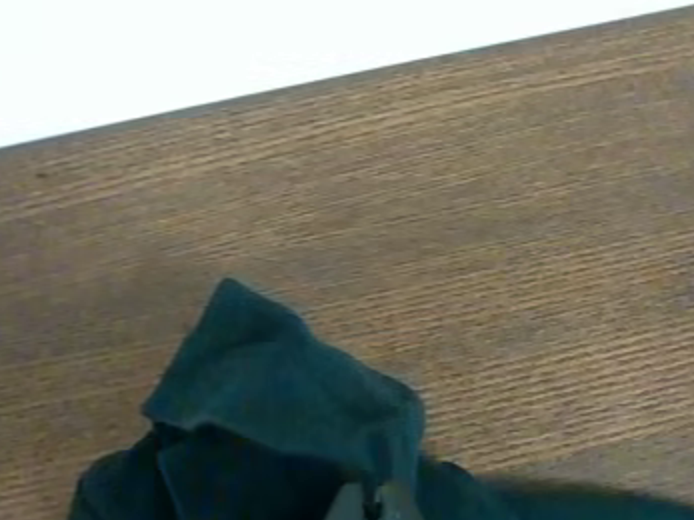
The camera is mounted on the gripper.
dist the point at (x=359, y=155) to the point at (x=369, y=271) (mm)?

43 mm.

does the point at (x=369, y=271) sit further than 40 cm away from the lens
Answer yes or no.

No.

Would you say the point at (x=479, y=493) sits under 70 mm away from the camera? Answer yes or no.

No.

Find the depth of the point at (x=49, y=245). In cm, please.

22.4 cm.

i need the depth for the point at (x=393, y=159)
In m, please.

0.226 m.

